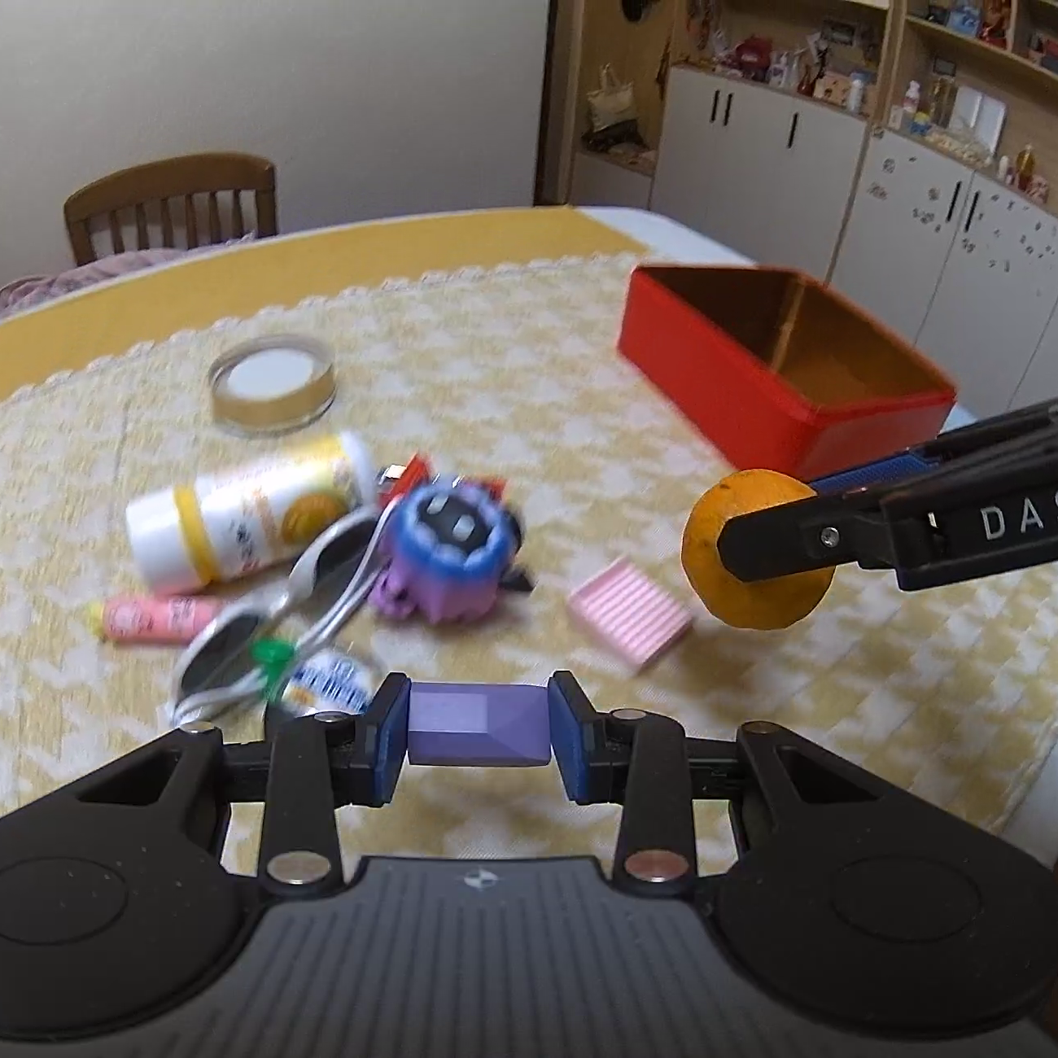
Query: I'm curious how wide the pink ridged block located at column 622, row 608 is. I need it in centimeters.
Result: My estimate is 4.3 centimeters.
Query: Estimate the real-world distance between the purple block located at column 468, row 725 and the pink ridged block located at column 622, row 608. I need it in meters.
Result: roughly 0.123 meters
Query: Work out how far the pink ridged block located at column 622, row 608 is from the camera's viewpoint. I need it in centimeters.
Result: I'd estimate 24.8 centimeters.
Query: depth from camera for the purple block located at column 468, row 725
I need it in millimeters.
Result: It's 143 millimeters away.
